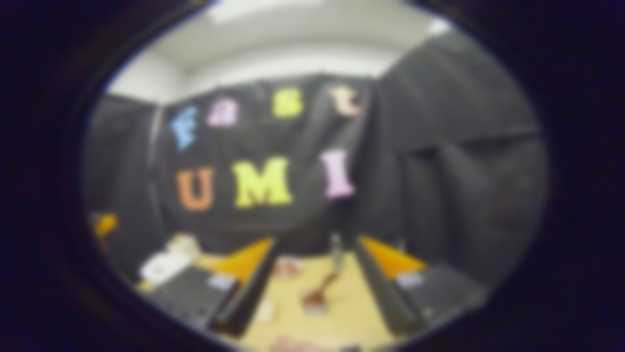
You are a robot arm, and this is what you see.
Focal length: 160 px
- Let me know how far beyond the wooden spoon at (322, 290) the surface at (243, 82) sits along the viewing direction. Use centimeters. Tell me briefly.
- 48.1 cm farther.
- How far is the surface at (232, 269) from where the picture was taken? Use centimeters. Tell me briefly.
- That's 8.3 cm.
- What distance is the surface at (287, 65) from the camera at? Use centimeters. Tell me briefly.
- 94.2 cm, roughly.
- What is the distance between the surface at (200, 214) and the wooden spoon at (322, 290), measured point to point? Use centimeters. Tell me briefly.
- Close to 91.7 cm.
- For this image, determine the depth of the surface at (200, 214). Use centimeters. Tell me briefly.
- It's about 83.9 cm away.
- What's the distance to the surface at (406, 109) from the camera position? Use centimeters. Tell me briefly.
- Roughly 78.9 cm from the viewpoint.
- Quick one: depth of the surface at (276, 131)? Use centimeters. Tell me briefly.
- Roughly 93.1 cm.
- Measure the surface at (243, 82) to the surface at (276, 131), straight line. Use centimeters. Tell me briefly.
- It comes to 55.4 cm.
